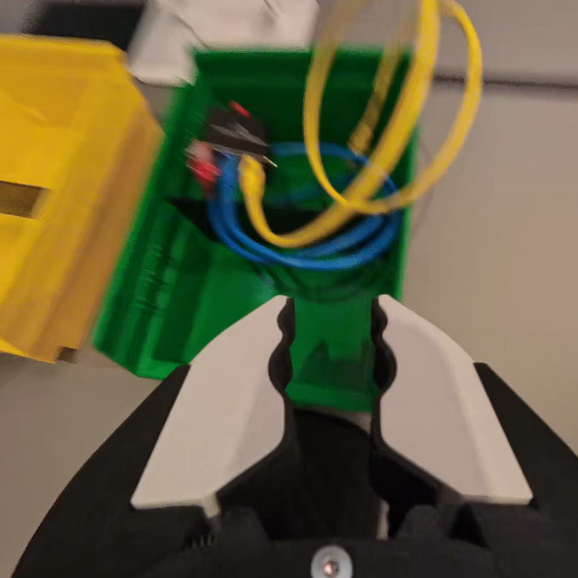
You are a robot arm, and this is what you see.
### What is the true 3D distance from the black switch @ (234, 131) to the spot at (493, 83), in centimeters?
roughly 30.8 centimeters

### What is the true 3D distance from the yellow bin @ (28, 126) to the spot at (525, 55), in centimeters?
roughly 60.9 centimeters

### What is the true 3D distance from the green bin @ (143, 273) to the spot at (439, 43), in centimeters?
roughly 42.8 centimeters

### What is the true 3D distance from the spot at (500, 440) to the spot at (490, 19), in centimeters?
roughly 54.6 centimeters

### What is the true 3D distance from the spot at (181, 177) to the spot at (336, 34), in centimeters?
roughly 29.8 centimeters

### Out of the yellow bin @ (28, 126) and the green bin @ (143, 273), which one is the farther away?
the yellow bin

